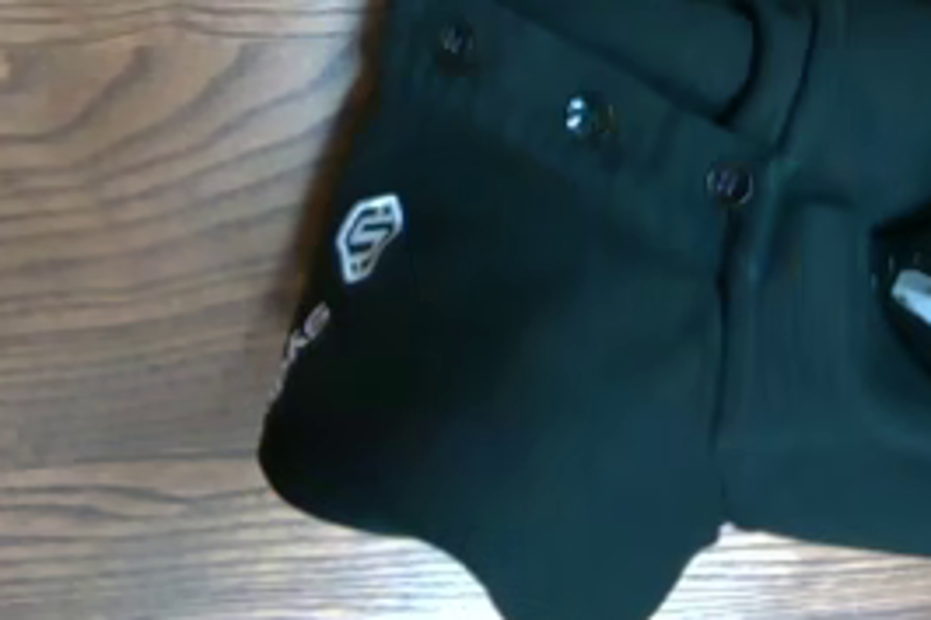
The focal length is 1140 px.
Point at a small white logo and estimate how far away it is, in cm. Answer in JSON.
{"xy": [369, 232], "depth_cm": 29.7}
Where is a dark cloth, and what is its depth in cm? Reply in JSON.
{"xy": [680, 96], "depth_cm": 28.4}
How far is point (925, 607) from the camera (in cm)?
37.4
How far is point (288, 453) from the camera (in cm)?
28.3
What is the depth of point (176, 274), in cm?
33.2
